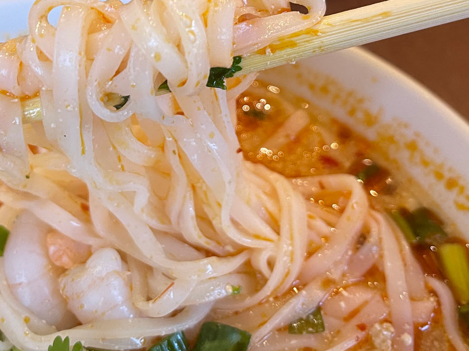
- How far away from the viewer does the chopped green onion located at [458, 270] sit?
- 21 cm
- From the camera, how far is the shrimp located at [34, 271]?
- 20 cm
